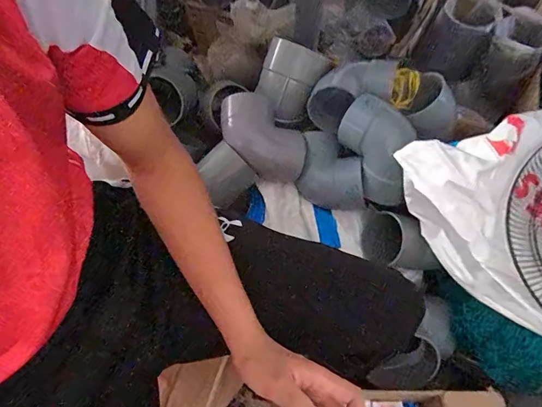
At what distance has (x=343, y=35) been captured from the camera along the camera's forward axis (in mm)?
1094

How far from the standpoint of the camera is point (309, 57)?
89.0 centimetres

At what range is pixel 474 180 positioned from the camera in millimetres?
686

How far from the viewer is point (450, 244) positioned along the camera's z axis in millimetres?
773

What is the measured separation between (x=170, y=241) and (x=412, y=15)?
98.3 centimetres

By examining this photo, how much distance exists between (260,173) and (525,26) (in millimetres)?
921

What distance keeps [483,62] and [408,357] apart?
86.1 centimetres

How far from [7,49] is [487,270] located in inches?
29.36

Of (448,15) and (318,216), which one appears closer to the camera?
(318,216)

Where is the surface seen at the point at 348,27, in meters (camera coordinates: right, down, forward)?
(0.219, -0.500, 1.110)

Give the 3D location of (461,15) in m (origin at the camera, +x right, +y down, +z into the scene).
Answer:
(0.572, -0.565, 1.178)

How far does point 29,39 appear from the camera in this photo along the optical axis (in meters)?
0.239

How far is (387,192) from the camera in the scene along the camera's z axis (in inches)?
32.83

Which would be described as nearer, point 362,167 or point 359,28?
point 362,167

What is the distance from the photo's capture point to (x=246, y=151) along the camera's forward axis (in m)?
0.868

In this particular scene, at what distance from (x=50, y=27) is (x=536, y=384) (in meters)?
0.887

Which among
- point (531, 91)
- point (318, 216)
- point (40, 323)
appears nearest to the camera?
point (40, 323)

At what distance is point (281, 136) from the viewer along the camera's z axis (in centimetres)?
85.9

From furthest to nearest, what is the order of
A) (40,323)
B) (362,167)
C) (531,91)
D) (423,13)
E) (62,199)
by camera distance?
(423,13)
(531,91)
(362,167)
(40,323)
(62,199)

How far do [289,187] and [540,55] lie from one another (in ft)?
2.509

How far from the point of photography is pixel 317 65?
2.919ft

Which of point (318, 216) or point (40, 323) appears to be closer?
point (40, 323)

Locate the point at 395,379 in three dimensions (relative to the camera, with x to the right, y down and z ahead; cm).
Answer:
(26.2, 37.2, 82.5)
